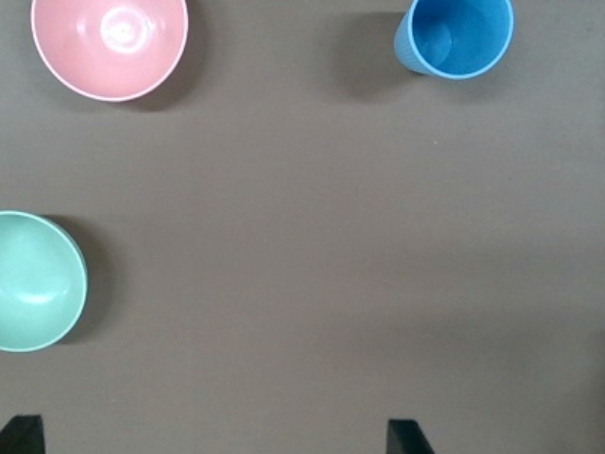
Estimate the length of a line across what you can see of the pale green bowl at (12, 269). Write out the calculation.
Physical size ≈ 13.4 cm
Opposite edges: (14, 211), (14, 351)
Apparent size = 351 − 211 = 140 px
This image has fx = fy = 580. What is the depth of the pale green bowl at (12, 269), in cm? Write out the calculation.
Depth = focal length × physical size / apparent size = 580 × 13.4 / 140 = 55.5 cm
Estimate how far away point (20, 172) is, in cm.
57.9
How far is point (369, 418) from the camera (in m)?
0.620
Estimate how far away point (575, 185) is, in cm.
58.1
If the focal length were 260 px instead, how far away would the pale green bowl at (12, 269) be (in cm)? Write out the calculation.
Depth = focal length × physical size / apparent size = 260 × 13.4 / 140 = 24.9 cm
